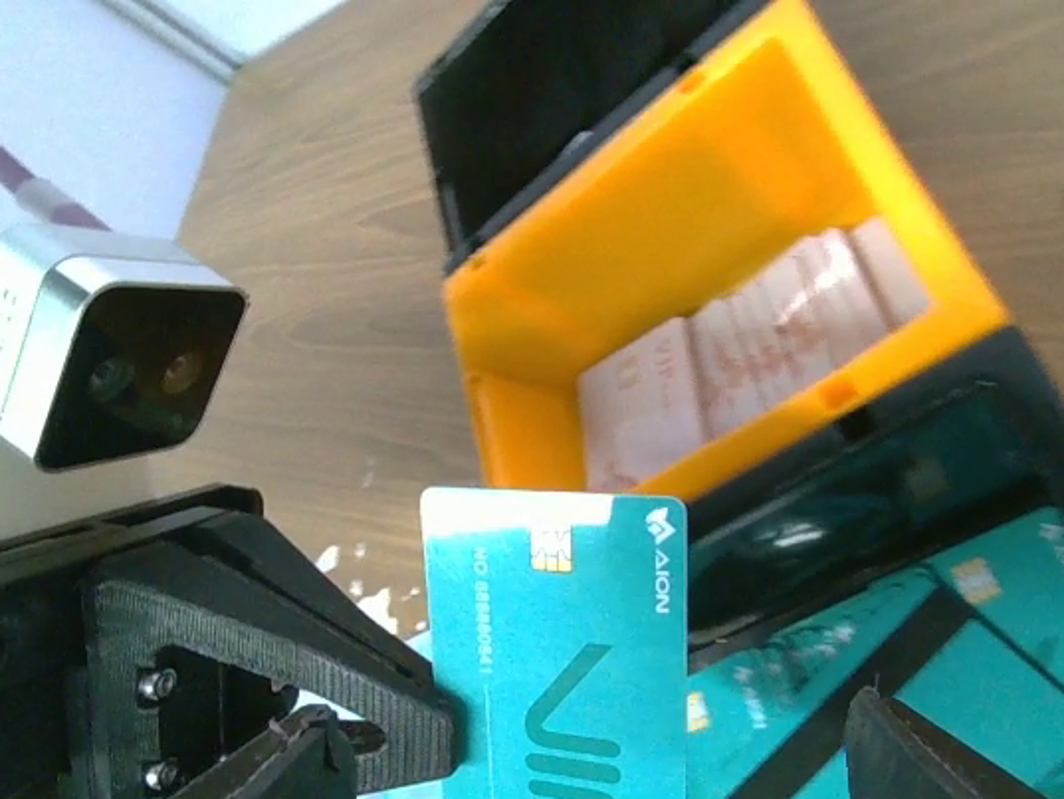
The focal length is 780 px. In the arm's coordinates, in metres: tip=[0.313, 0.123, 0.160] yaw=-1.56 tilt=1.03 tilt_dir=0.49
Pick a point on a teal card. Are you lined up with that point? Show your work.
Teal card: at (565, 694)
Where the gripper would land, going straight down: (933, 772)
Error right in the picture ≈ -0.039 m
Error up in the picture ≈ 0.014 m
Picture right, in the arm's axes = (cos(yaw), sin(yaw)) = (cos(-1.56), sin(-1.56)) = (0.011, -1.000)
Picture up, in the arm's axes = (-sin(yaw), cos(yaw)) = (1.000, 0.011)
Move = error right × picture right + error up × picture up = -0.039 × (0.011, -1.000) + 0.014 × (1.000, 0.011) = (0.014, 0.039) m
New position = tip + move = (0.313, 0.123) + (0.014, 0.039) = (0.327, 0.162) m
Distance to move = √(0.014² + 0.039²) = 0.041 m
Lined up (within 0.02 m)? 0.041 ≥ 0.02, so no
